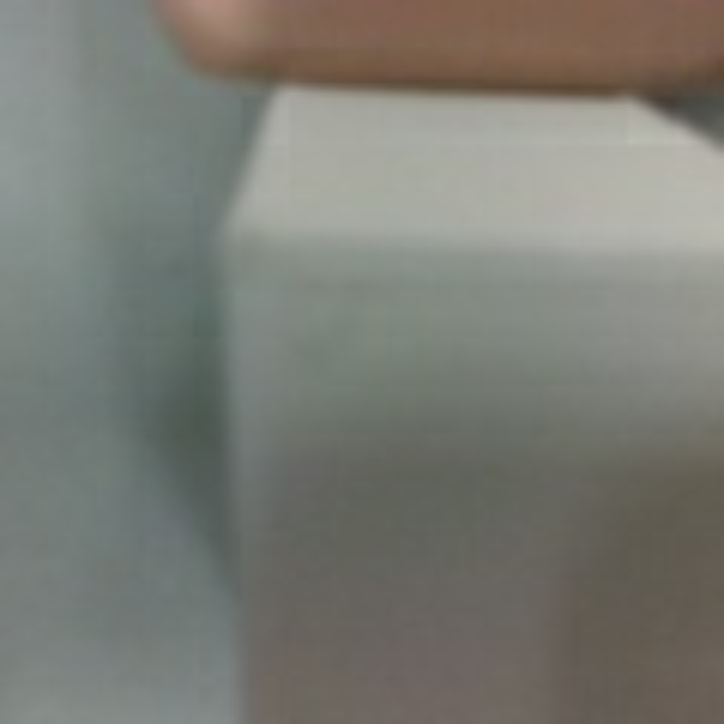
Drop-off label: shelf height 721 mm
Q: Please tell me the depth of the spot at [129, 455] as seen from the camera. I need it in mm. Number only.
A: 76
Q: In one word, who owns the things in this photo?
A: Unknown
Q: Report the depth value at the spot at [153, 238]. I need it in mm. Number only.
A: 69
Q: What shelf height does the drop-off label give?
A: 721 mm
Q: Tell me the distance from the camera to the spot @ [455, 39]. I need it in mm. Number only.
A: 46
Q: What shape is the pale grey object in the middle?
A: Boxy, with flat faces
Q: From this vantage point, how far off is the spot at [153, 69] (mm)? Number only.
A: 64
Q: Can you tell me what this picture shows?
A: It is a blurry close-up of a pale grey, box-like object with a smooth brownish-pink object at its top edge, against a grey-green background.
